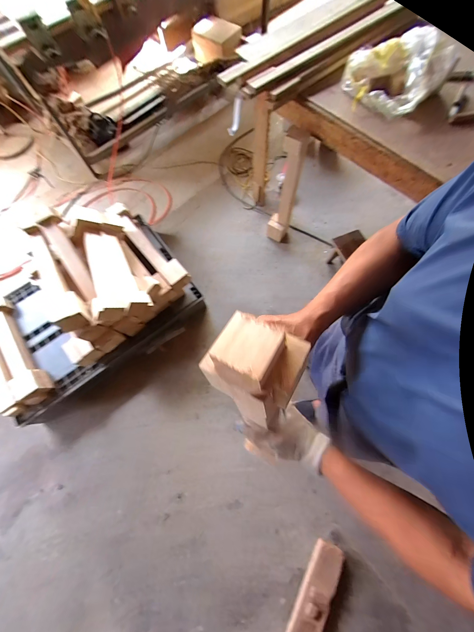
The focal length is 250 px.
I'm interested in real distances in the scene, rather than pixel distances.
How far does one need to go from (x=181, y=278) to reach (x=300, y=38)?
1106mm

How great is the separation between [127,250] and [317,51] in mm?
1192

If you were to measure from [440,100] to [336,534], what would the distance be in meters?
1.890

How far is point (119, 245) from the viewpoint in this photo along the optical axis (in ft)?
4.049

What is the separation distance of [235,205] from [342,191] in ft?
2.318

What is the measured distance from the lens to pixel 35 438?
52.49 inches

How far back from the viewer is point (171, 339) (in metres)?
1.484

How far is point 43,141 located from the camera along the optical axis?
1871mm

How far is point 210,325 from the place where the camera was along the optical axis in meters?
1.525

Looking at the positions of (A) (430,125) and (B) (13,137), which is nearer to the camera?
(A) (430,125)

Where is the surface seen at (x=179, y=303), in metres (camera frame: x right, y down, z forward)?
(-0.322, -0.069, 1.391)

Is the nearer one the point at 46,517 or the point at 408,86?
the point at 408,86

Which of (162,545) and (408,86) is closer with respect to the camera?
(408,86)

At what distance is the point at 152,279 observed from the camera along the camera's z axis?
115.3cm

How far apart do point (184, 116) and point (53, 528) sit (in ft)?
8.618

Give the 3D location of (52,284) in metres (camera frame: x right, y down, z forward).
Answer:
(-1.004, -0.172, 1.345)

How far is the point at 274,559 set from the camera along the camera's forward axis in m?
1.139

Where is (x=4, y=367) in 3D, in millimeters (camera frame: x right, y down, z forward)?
(-1171, 257, 1244)

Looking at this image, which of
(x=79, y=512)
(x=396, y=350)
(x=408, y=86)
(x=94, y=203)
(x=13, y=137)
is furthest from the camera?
(x=13, y=137)

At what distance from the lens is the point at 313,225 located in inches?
62.08

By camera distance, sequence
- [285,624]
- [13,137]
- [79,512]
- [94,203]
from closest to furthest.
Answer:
1. [285,624]
2. [79,512]
3. [94,203]
4. [13,137]

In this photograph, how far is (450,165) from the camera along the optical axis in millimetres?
873

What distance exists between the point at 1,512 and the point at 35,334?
2.929ft
